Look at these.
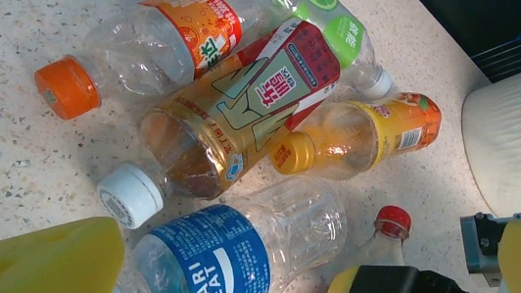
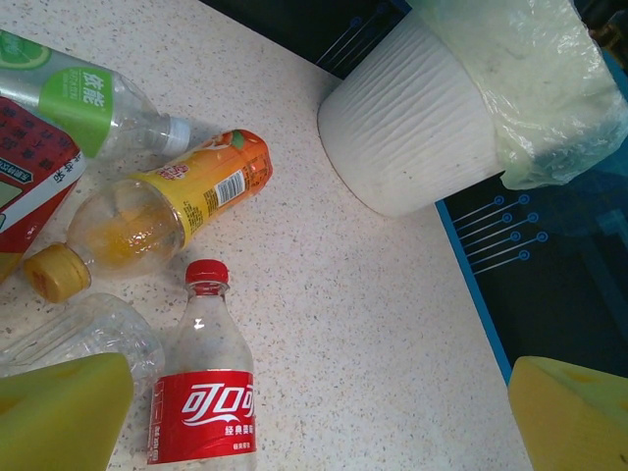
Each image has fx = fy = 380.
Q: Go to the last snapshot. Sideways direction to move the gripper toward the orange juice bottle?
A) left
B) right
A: A)
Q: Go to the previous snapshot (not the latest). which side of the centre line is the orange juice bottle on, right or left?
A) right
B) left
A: A)
